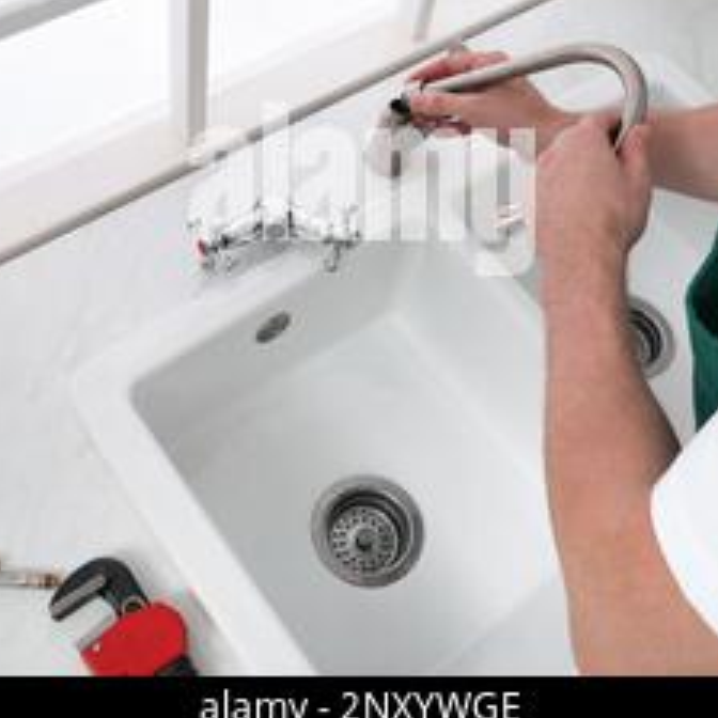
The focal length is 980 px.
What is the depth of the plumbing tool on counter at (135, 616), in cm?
71.4
